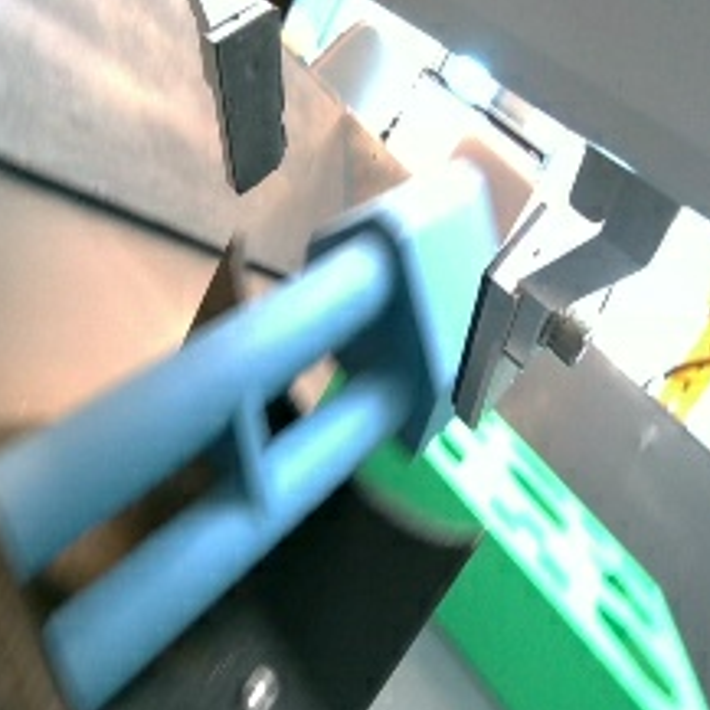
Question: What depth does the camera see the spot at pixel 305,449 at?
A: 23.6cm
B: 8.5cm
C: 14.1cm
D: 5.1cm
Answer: C

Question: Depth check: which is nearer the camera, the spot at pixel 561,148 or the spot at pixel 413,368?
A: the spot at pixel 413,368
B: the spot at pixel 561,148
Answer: A

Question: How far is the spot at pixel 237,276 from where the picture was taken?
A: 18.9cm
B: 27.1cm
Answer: A

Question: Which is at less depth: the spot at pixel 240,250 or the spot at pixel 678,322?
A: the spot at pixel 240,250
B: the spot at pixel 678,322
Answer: A

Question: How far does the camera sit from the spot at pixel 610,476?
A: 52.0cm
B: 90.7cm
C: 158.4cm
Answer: A

